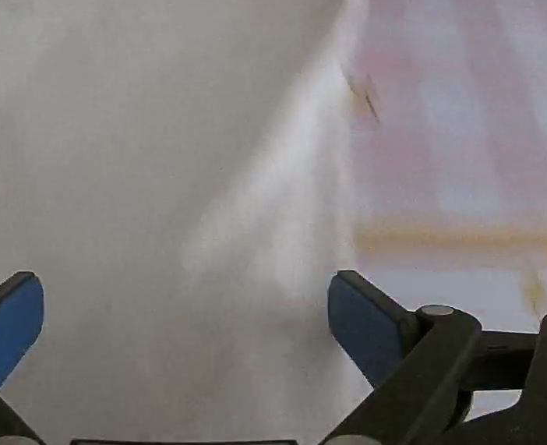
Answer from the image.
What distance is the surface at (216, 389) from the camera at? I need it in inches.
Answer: 6.7
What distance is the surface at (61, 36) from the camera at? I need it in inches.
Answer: 9.8
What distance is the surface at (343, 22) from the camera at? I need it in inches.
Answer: 10.4
